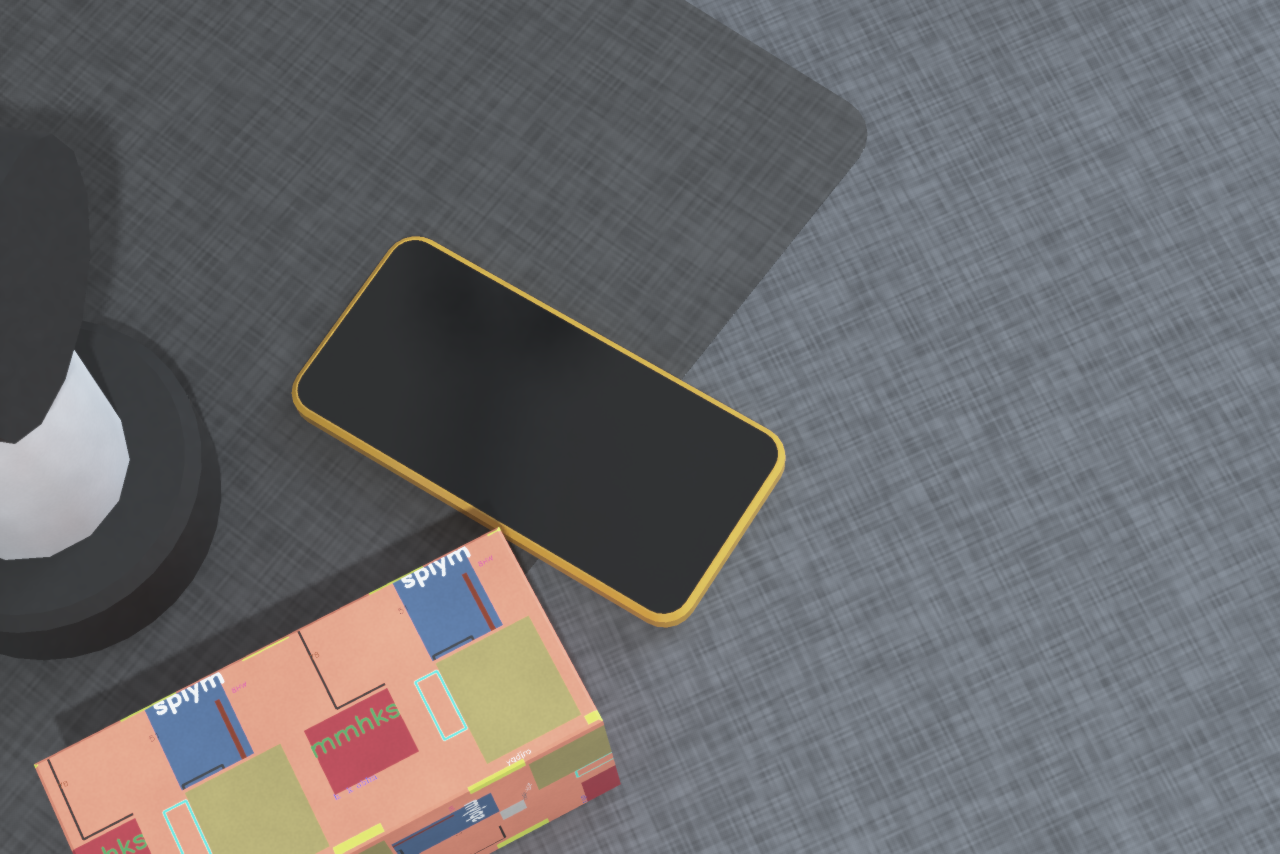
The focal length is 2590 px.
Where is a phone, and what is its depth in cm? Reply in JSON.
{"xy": [540, 430], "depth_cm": 77.4}
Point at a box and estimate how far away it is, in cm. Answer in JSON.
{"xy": [356, 733], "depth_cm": 67.9}
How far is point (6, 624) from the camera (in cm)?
73.5
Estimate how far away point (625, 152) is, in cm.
81.6
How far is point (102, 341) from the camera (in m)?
0.764
